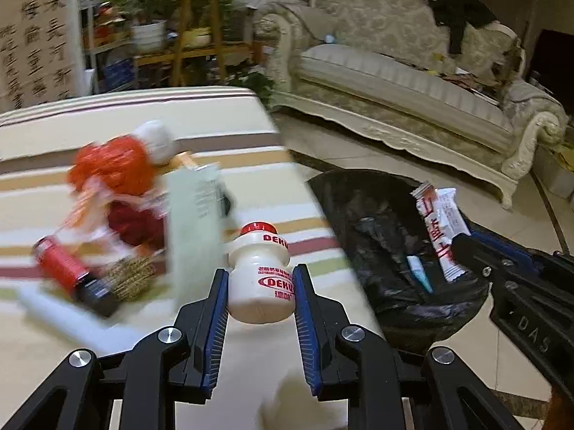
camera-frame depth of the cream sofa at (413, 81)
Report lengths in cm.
I'd estimate 128.8 cm.
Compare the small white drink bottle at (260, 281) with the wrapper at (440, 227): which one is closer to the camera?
The small white drink bottle, by the look of it.
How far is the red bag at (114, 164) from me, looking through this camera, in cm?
The camera is 20.8 cm from the red bag at (114, 164).
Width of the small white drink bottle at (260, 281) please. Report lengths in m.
Something like 0.024 m.
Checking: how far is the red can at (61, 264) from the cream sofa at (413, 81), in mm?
Looks like 1595 mm.
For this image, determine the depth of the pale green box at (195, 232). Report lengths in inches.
It's 6.7 in away.
